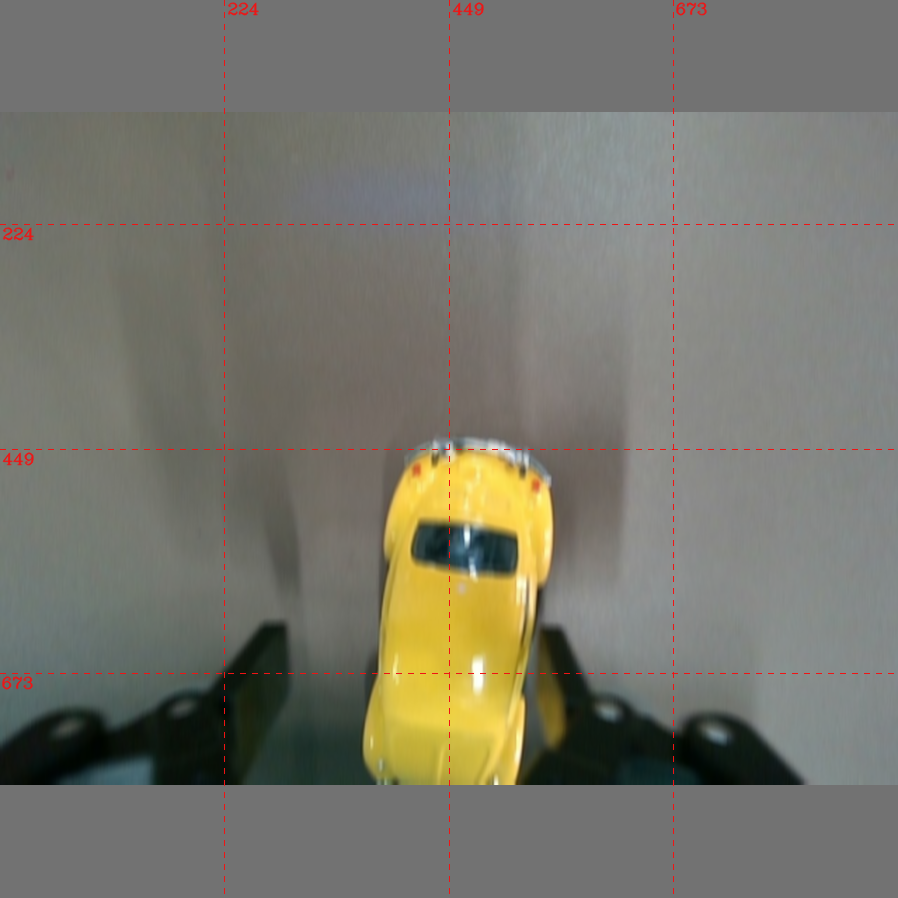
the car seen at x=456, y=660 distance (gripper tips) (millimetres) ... 33
